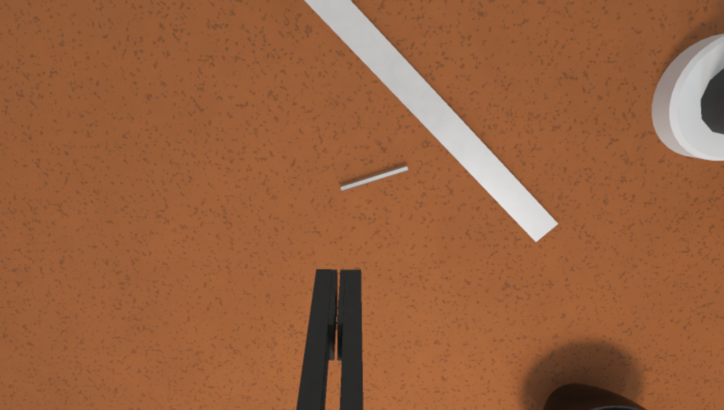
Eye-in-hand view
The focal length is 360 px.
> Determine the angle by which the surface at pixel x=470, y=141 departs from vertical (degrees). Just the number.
90
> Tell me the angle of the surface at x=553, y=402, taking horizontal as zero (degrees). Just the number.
59
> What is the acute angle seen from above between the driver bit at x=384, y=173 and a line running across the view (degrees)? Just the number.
18
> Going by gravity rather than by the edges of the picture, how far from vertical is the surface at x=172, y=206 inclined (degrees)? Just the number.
90
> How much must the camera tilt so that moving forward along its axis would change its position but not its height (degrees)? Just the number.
74
